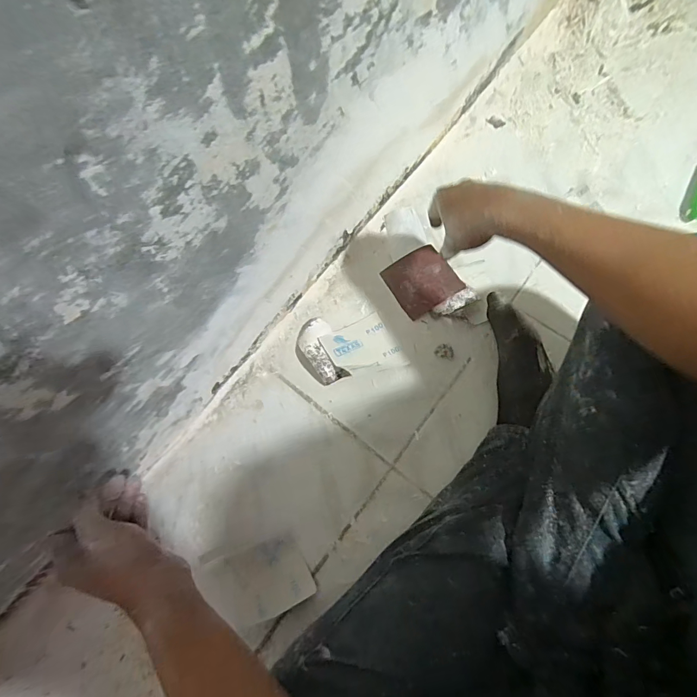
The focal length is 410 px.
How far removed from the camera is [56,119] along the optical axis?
223mm

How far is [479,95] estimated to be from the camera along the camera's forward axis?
2.554 feet

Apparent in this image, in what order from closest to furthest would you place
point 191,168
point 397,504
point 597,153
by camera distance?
1. point 191,168
2. point 397,504
3. point 597,153

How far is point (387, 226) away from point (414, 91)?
0.19m

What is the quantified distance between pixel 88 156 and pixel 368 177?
404 mm

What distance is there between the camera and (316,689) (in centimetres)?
33.8

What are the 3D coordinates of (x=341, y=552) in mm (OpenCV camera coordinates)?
(-8, 255, 510)

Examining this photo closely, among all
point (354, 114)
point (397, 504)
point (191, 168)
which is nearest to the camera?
point (191, 168)

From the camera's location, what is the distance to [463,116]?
76.4 centimetres

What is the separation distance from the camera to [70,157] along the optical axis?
0.787 feet

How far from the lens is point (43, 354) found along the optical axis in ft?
1.00

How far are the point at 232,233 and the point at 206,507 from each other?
35.1 cm

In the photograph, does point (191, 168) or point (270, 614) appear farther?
point (270, 614)

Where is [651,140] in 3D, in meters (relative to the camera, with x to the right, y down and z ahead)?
(0.537, -0.368, 0.724)

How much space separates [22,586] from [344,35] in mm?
678

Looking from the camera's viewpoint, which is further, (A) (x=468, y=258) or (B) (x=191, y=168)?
(A) (x=468, y=258)

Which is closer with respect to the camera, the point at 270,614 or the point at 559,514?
the point at 559,514

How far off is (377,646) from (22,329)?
1.251 feet

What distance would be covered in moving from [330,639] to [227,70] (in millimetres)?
485

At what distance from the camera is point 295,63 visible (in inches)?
13.51

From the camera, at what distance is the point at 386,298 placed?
2.071 ft

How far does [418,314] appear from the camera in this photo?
618 millimetres

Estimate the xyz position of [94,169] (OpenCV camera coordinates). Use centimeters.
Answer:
(-15.9, -11.2, 25.6)
